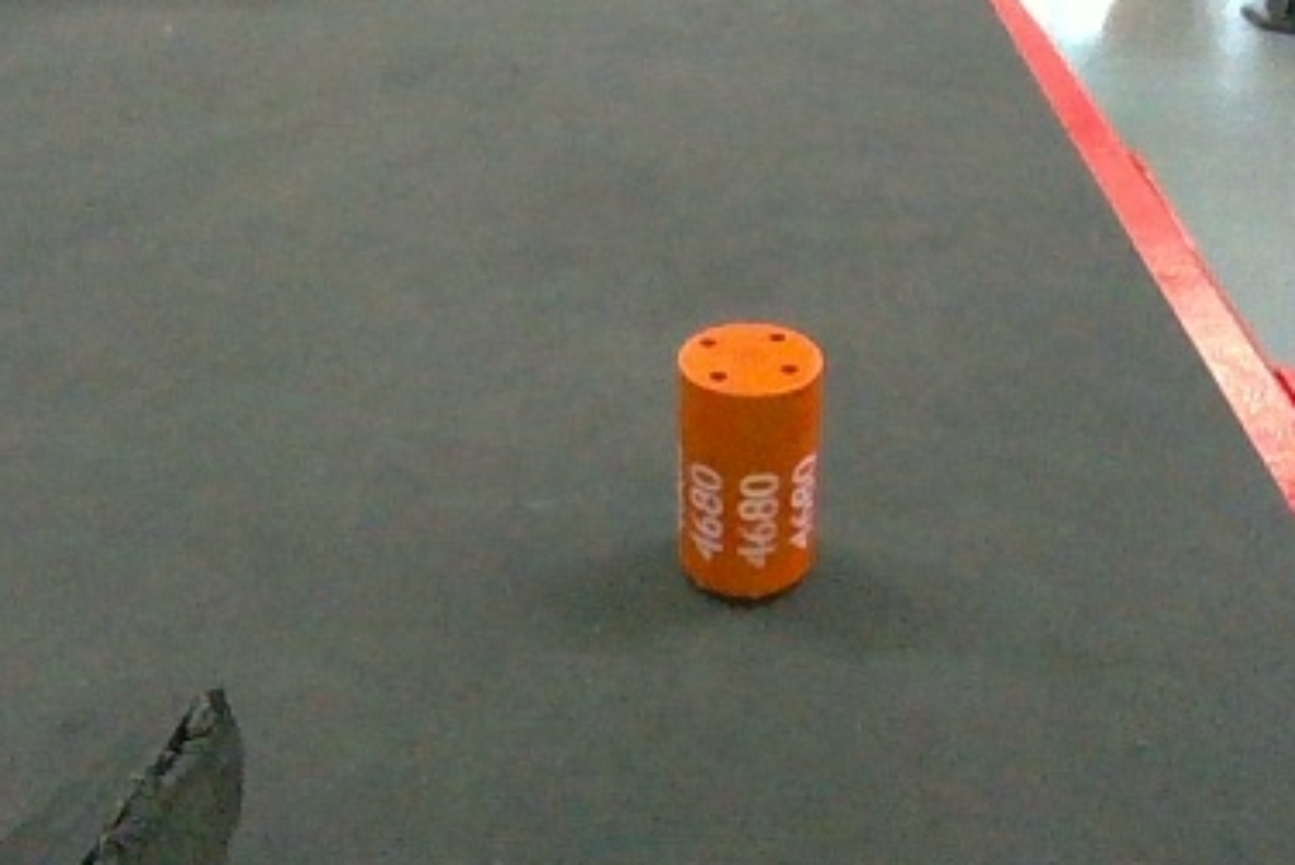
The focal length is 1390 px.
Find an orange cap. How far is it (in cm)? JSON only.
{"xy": [749, 460], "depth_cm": 41.5}
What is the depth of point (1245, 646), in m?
0.425
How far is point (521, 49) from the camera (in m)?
1.014
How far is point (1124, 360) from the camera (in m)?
0.594
